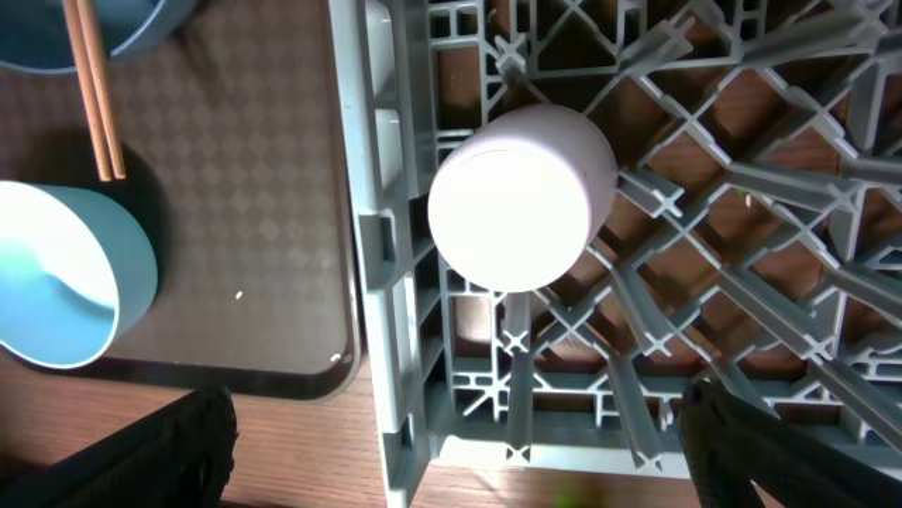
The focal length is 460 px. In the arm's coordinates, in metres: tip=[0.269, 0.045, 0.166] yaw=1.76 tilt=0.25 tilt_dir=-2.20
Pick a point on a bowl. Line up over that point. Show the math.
Bowl: at (76, 251)
Spot straight below the gripper: (500, 239)
Gap right in the picture ≈ -0.297 m
Gap up in the picture ≈ -0.023 m
Picture right, in the arm's axes = (cos(yaw), sin(yaw)) = (cos(1.76), sin(1.76)) = (-0.188, 0.982)
Picture up, in the arm's axes = (-sin(yaw), cos(yaw)) = (-0.982, -0.188)
Move = gap right · picture right + gap up · picture up = -0.297 · (-0.188, 0.982) + (-0.023) · (-0.982, -0.188) = (0.078, -0.287) m
Goal = tip + move = (0.269, 0.045) + (0.078, -0.287) = (0.347, -0.242) m
Distance to move = √(0.078² + (-0.287)²) = 0.297 m
Lined up already (within 0.02 m)? 0.297 ≥ 0.02, so no
